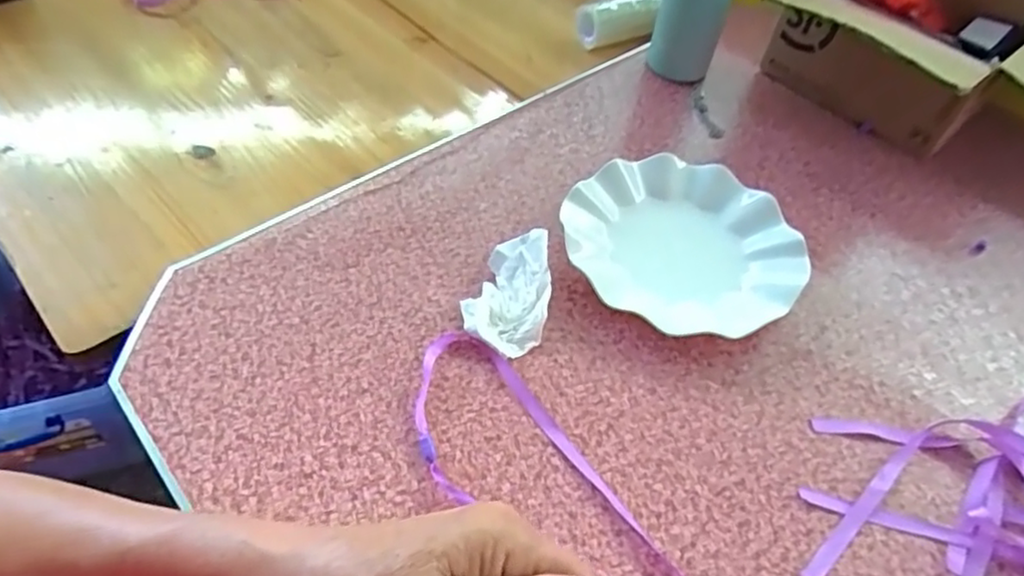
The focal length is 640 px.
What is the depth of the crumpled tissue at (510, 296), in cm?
47.2
